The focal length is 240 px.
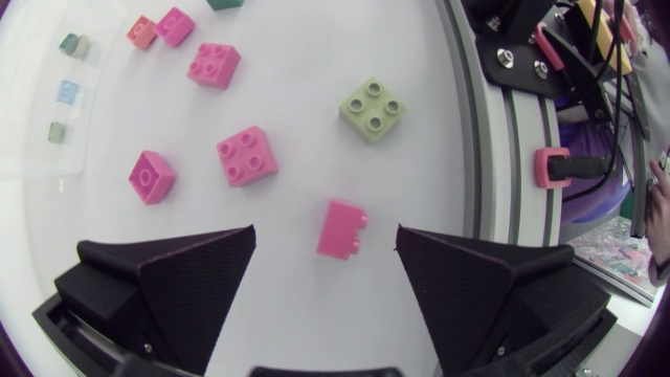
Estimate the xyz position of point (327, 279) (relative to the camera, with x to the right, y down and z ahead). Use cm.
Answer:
(0.1, 7.8, 15.8)

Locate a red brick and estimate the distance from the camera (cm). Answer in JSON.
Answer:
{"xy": [342, 227], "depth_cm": 12.9}

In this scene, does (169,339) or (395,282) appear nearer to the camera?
(169,339)

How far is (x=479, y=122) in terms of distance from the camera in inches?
5.14

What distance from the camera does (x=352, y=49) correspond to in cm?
16.4

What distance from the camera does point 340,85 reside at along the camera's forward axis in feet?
0.537

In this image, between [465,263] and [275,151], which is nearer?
[465,263]

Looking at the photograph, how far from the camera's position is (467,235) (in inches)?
5.78

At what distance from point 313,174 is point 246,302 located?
0.116 metres

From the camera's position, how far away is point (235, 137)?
0.146 meters

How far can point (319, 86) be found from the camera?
165 mm

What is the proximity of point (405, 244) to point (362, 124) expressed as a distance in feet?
0.252

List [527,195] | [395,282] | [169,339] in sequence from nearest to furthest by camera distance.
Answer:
[169,339] < [527,195] < [395,282]

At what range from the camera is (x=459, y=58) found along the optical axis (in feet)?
0.481

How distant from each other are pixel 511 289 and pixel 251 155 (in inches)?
5.58

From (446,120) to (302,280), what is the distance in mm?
159

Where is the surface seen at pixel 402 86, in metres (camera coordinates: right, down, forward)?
(0.057, -0.062, 0.161)

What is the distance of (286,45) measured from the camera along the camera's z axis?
16.8 centimetres
